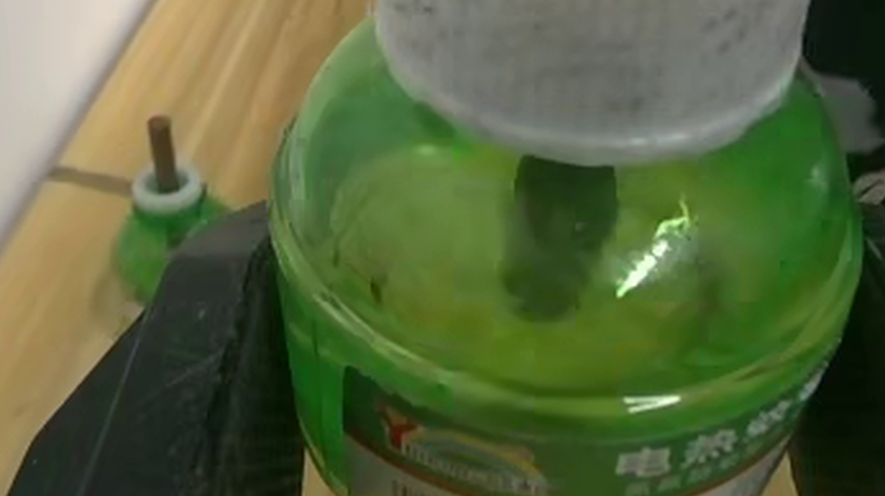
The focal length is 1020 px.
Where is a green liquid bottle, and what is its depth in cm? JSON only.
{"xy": [558, 361], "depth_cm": 6.1}
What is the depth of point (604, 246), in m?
0.06
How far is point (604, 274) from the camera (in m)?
0.06
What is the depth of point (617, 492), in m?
0.06
